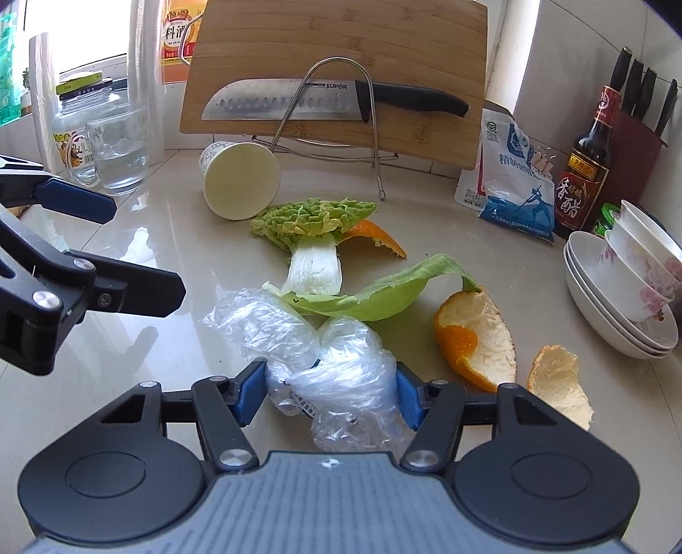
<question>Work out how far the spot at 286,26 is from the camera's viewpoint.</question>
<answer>approximately 27 centimetres</answer>
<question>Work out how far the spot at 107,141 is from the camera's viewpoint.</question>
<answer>approximately 25 centimetres</answer>
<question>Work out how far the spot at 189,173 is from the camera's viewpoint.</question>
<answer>approximately 35 centimetres</answer>
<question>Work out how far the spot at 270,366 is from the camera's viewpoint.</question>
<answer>approximately 13 centimetres</answer>
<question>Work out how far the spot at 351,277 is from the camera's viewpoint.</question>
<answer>approximately 24 centimetres</answer>
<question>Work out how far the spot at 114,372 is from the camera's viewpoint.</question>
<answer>approximately 15 centimetres</answer>
